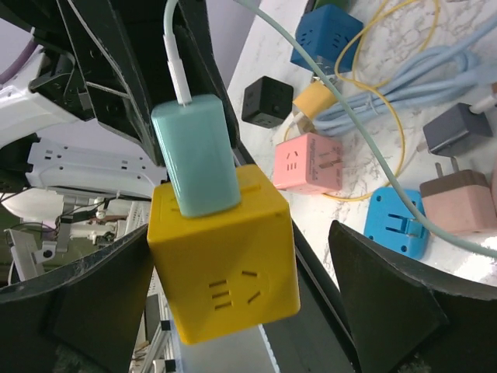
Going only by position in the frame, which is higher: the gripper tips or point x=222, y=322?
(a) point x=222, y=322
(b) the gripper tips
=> (b)
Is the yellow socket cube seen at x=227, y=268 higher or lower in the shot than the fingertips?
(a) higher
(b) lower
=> (b)
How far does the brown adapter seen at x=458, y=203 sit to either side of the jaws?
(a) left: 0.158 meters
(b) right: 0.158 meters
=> (b)
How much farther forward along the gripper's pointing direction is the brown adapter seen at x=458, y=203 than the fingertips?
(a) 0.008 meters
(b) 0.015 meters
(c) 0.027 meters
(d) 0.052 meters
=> (d)
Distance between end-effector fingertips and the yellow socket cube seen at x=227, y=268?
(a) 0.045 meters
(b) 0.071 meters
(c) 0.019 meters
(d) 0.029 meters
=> (d)
